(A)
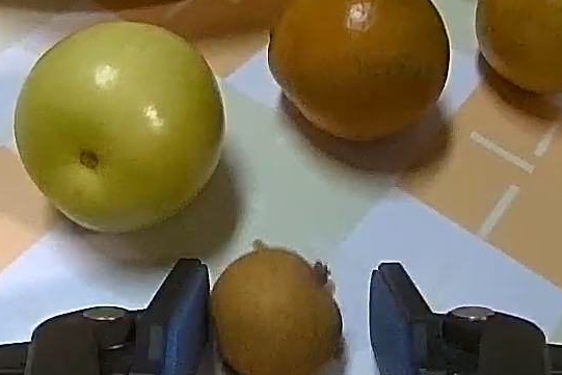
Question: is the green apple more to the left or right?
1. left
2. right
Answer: 1

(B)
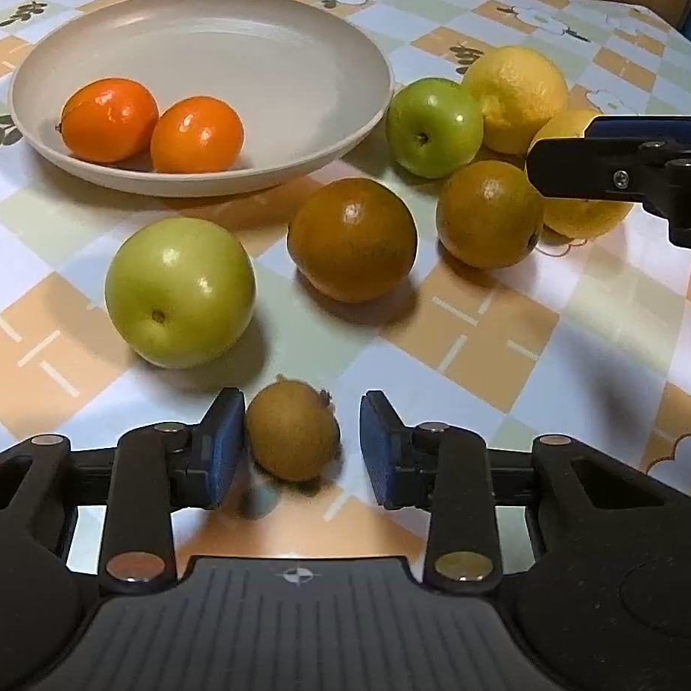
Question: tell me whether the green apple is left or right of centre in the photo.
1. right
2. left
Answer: 2

